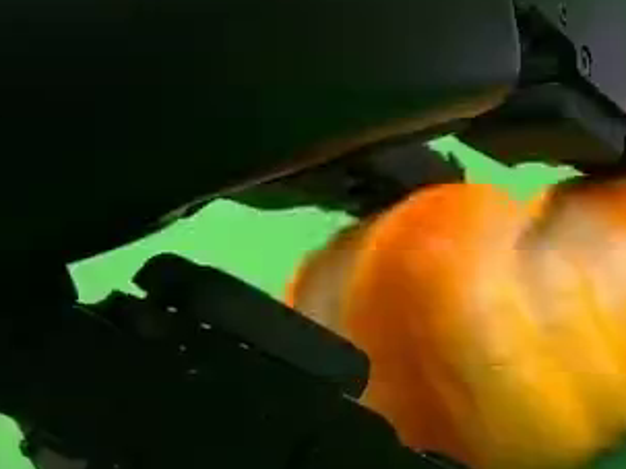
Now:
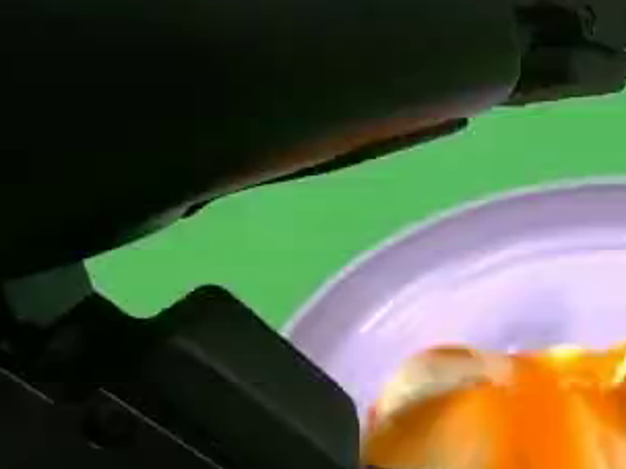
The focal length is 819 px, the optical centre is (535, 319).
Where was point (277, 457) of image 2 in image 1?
on the gripper
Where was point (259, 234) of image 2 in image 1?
out of view
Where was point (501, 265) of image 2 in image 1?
out of view
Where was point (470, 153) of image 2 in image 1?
out of view
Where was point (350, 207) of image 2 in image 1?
out of view
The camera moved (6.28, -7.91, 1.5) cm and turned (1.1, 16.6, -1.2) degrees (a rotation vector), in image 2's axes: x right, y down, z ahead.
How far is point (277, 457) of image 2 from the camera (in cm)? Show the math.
Match in image 1: it moves with the camera, so can't triangulate
Estimated depth ≈ 9.6 cm
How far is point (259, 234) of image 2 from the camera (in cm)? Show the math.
Match in image 1: out of view, so can't triangulate
Estimated depth ≈ 34.3 cm
